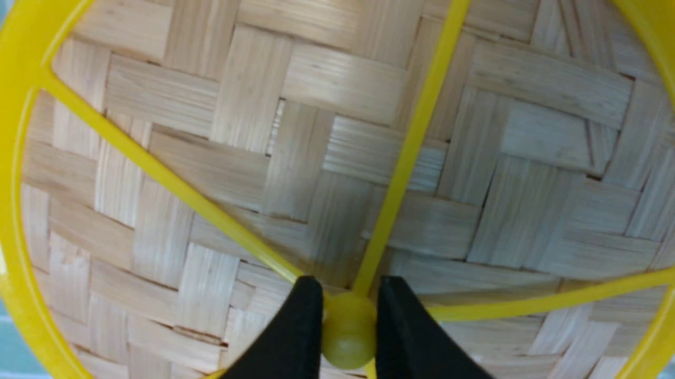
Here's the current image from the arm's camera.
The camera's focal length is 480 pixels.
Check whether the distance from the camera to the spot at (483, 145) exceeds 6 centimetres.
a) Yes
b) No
a) Yes
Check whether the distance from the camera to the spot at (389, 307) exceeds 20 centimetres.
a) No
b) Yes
a) No
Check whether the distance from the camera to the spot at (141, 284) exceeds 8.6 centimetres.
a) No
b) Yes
b) Yes
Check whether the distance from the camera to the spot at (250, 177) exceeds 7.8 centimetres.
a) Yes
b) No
a) Yes
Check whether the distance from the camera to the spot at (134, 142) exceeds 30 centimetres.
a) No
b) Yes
a) No
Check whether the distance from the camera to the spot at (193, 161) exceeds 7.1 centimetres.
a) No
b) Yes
b) Yes
